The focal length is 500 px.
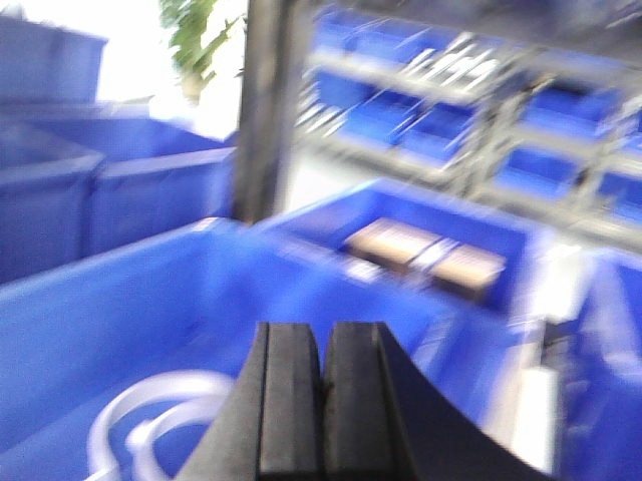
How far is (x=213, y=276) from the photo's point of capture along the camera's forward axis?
60.8 centimetres

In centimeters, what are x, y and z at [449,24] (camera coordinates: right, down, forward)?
(19.3, -30.1, 75.9)

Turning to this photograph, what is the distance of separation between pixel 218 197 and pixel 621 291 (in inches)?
27.63

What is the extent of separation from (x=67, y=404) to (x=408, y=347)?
33.9cm

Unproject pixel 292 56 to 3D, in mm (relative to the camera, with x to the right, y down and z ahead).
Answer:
(-46, -262, 784)

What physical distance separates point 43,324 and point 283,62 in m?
0.523

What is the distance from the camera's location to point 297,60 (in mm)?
793

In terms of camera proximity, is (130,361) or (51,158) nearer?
(130,361)

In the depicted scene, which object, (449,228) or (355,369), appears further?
(449,228)

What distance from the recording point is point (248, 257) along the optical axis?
58.9 centimetres

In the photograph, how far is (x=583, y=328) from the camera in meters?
0.707

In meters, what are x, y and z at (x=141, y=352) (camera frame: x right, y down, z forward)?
(-0.200, 0.144, 0.558)

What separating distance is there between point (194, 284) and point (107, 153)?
56.5 cm

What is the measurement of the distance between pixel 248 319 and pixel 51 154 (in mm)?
429

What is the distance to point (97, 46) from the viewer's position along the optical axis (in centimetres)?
112.7

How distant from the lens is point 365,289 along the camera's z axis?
53.4cm

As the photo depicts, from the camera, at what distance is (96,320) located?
48.1 cm

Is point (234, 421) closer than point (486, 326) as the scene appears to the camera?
Yes

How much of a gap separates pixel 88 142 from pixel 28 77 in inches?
8.09

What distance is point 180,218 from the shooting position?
2.792ft

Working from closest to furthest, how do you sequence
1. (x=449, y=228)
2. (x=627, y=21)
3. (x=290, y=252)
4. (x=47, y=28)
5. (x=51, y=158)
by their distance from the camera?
(x=290, y=252), (x=627, y=21), (x=51, y=158), (x=449, y=228), (x=47, y=28)

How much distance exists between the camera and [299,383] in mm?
90

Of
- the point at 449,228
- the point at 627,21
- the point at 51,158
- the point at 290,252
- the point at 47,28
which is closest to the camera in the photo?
the point at 290,252
